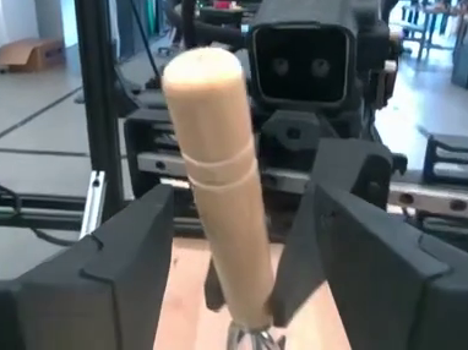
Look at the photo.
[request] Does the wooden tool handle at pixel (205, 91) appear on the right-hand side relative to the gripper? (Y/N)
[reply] N
